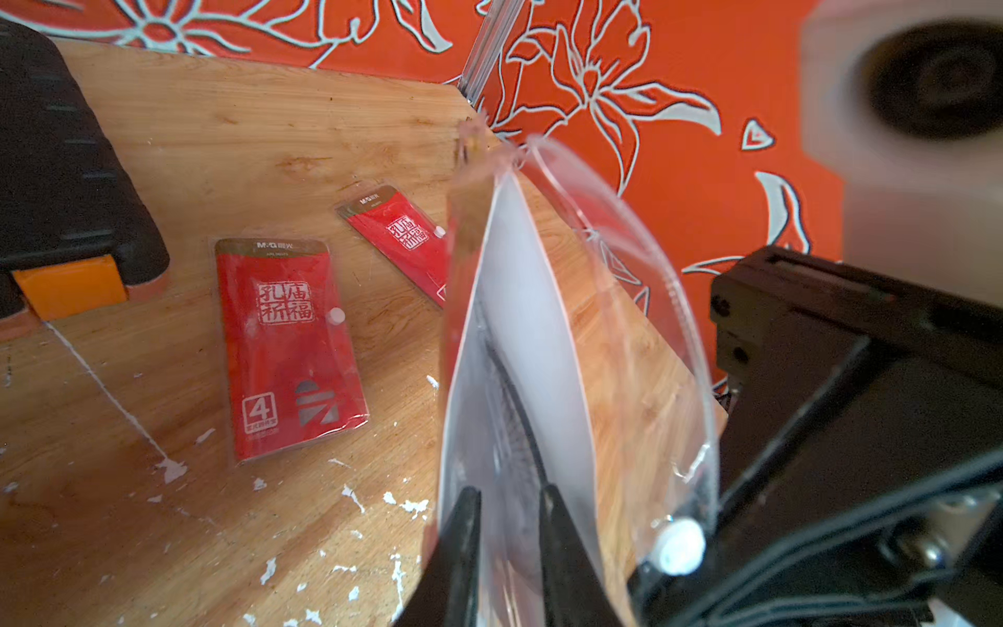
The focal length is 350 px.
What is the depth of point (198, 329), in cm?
24.1
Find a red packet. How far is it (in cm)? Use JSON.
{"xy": [298, 399], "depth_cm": 24.1}
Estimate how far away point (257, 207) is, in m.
0.312
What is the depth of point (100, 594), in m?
0.165
